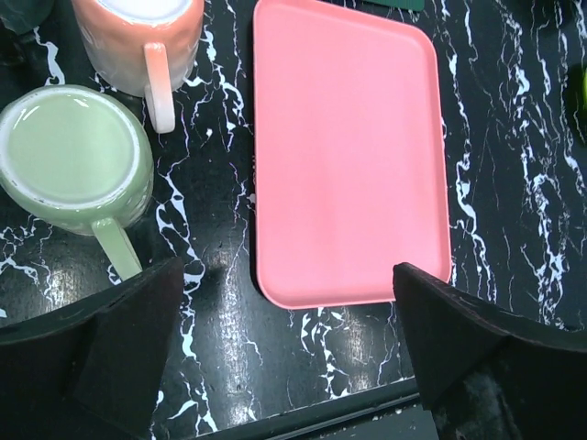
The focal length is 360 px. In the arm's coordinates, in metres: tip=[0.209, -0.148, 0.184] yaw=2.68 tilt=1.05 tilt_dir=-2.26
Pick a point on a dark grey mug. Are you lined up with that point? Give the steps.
Dark grey mug: pixel (21, 16)
Where the gripper would land if it went straight down: (216, 270)
Offset right in the image ≈ -0.158 m
Offset up in the image ≈ 0.190 m
Image right, in the arm's axes = (cos(yaw), sin(yaw)) = (cos(2.68), sin(2.68)) = (-0.895, 0.445)
Image up, in the arm's axes = (-sin(yaw), cos(yaw)) = (-0.445, -0.895)
Move = offset right · image right + offset up · image up = -0.158 · (-0.895, 0.445) + 0.190 · (-0.445, -0.895) = (0.057, -0.240) m
Target = tip + move = (0.209, -0.148) + (0.057, -0.240) = (0.266, -0.388) m
Length of the move = √(0.057² + (-0.240)²) = 0.247 m
Lined up (within 0.02 m)? 0.247 ≥ 0.02, so no
